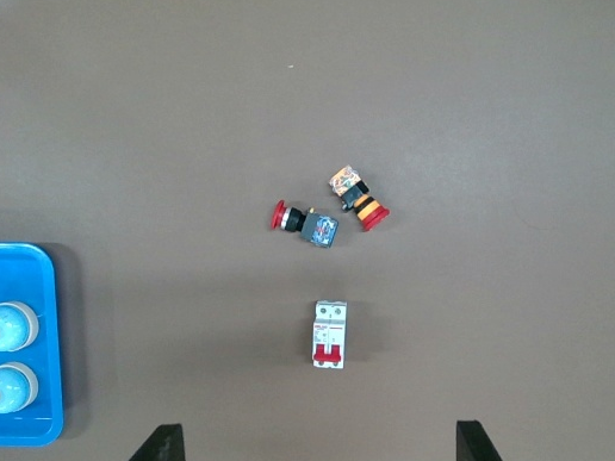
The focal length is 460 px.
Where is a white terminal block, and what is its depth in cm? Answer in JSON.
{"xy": [328, 350], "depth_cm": 52.8}
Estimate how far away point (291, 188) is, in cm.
57.4
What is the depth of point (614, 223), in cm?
56.8
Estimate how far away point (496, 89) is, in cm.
55.4
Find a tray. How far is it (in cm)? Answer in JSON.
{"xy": [5, 272], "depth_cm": 59.1}
